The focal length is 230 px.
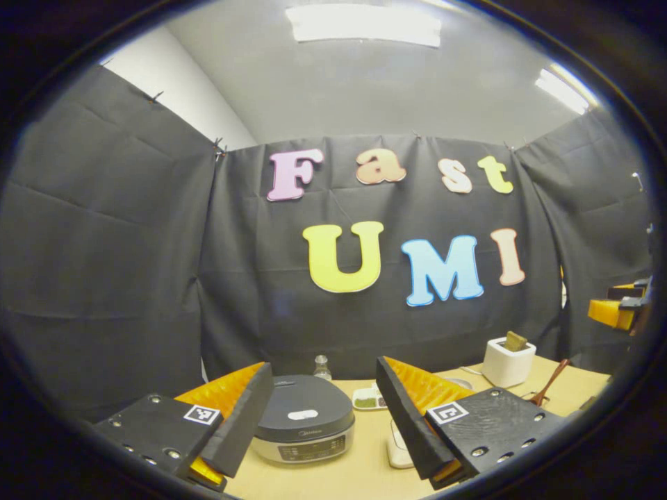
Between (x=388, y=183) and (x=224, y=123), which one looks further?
(x=224, y=123)

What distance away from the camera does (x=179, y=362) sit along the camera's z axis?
692 mm

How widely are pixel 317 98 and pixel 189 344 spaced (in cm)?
307.8

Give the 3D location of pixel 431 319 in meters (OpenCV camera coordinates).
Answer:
(0.422, 0.334, 0.847)

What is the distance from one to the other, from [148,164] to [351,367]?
137.7 centimetres

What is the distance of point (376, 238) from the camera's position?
96.1cm

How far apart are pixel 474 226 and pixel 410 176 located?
438 mm

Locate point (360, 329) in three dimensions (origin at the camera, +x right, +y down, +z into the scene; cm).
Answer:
(11.5, 37.9, 87.5)

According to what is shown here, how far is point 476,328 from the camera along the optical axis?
0.795 metres

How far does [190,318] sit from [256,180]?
90.0cm

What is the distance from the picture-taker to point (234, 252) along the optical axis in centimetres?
100.5

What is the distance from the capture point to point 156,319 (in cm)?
65.9

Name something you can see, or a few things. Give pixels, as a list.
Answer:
- rice cooker (302, 421)
- table (360, 472)

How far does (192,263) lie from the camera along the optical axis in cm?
94.5

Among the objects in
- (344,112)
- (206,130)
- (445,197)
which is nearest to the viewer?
(445,197)

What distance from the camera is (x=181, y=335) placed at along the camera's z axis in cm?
77.0

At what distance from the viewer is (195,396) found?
0.075 m
